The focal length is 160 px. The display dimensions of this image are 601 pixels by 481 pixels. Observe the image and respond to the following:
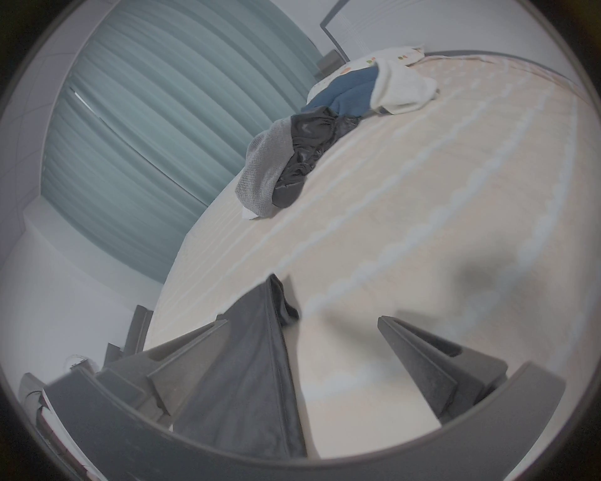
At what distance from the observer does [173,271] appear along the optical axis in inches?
34.28

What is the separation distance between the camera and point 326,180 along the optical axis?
25.6cm

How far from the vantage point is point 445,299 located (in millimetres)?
84

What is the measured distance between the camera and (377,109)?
0.25 m

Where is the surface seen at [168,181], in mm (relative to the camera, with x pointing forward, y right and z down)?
(1209, -1236, -554)

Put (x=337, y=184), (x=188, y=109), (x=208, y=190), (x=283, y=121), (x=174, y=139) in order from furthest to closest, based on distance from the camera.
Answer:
(x=208, y=190) → (x=174, y=139) → (x=188, y=109) → (x=283, y=121) → (x=337, y=184)

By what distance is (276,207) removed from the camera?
0.32 metres

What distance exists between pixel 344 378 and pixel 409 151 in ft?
0.84

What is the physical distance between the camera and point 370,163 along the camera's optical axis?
209mm

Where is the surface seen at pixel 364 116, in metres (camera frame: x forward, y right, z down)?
(0.295, 0.145, -0.278)

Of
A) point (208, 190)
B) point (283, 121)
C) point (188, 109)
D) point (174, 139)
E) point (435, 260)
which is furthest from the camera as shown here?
point (208, 190)

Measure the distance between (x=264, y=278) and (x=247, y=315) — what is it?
6.0 centimetres

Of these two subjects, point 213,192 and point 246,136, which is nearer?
point 246,136

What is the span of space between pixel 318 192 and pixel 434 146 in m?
0.18

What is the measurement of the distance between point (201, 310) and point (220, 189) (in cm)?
138.0

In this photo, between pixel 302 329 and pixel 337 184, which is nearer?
pixel 302 329

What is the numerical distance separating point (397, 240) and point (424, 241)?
24mm

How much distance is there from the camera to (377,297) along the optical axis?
11.8 cm

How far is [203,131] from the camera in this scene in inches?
41.75

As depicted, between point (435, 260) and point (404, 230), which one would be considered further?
point (404, 230)

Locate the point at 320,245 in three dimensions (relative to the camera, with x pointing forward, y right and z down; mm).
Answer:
(189, 24, 6)

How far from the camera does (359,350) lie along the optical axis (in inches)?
4.13

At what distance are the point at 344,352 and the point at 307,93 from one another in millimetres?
1622
